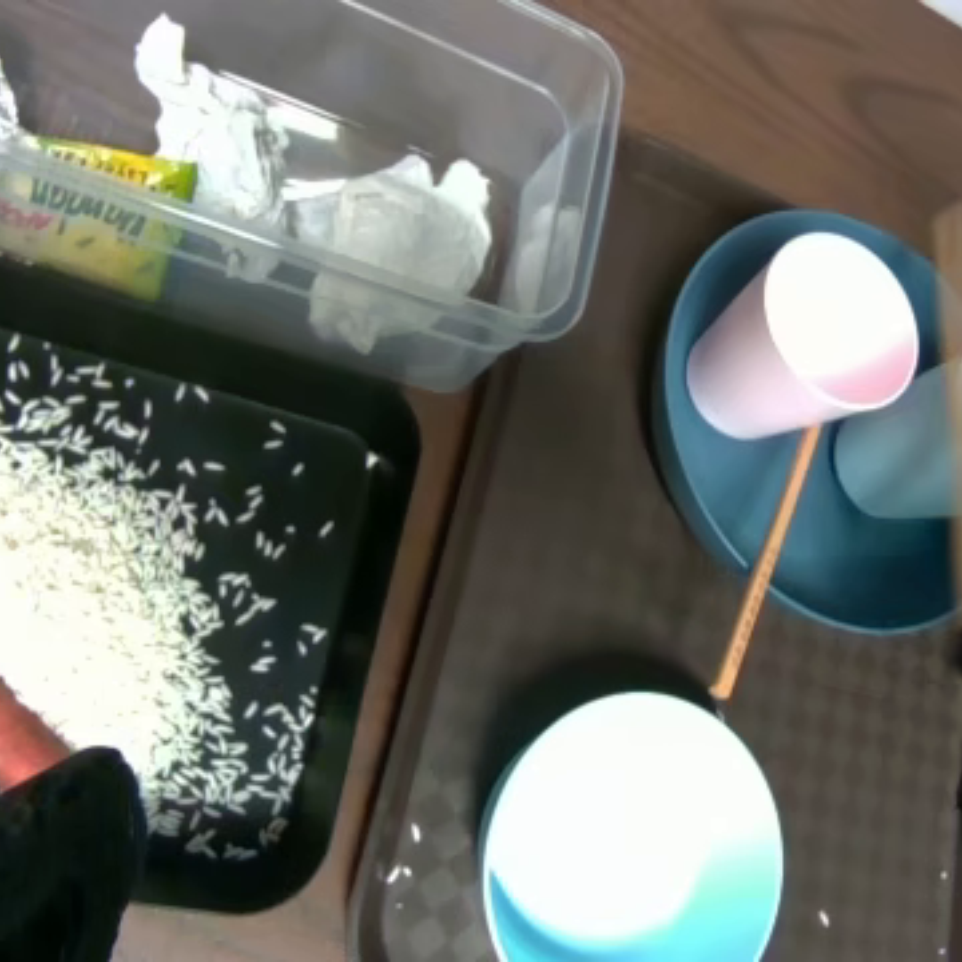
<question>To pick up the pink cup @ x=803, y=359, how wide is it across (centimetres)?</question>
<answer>9.6 cm</answer>
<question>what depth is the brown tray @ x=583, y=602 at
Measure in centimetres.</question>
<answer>37.7 cm</answer>
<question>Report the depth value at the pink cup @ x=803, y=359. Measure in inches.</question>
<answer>13.9 in</answer>
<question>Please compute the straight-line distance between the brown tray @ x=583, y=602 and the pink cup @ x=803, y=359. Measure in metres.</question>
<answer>0.137 m</answer>
